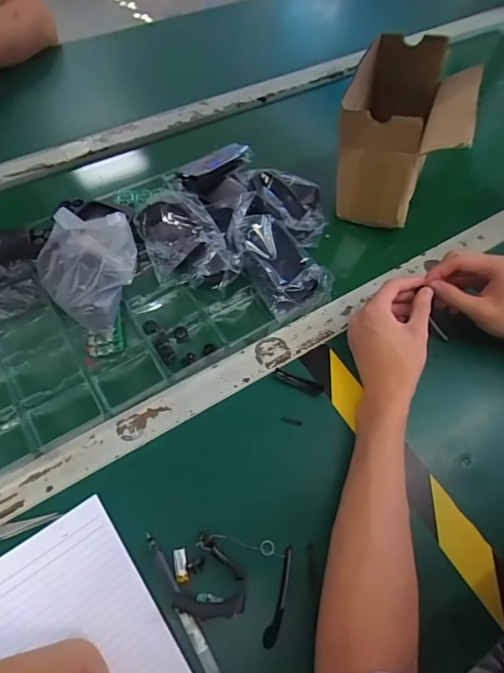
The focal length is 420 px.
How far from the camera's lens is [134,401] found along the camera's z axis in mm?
428

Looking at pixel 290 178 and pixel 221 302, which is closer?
pixel 221 302

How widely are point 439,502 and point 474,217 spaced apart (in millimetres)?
533

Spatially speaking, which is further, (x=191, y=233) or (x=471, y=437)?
(x=191, y=233)

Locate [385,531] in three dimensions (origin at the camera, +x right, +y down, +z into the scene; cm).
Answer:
(10.4, 15.3, 32.9)

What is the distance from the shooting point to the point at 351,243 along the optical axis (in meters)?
0.68

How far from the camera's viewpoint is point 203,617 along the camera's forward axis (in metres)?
0.34

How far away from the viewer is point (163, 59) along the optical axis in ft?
3.28

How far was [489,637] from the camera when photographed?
34.5 cm

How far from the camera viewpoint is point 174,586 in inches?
13.78

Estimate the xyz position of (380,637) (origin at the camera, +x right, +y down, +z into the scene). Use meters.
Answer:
(0.088, 0.205, 0.286)

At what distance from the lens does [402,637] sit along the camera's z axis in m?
0.29

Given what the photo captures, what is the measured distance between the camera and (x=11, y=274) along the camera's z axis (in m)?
0.51

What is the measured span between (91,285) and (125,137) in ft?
1.11

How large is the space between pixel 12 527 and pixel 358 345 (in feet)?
1.19

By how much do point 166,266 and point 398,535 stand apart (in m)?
0.36

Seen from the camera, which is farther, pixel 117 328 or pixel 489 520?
pixel 117 328

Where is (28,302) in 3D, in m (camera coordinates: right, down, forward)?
(-0.265, -0.040, 0.496)

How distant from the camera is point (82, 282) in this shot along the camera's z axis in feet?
1.45

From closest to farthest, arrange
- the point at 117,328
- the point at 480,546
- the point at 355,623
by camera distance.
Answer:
1. the point at 355,623
2. the point at 480,546
3. the point at 117,328

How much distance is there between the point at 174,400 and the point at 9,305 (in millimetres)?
233

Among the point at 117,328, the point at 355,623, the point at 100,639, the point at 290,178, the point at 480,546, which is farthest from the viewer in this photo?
the point at 290,178

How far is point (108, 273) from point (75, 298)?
4.4cm
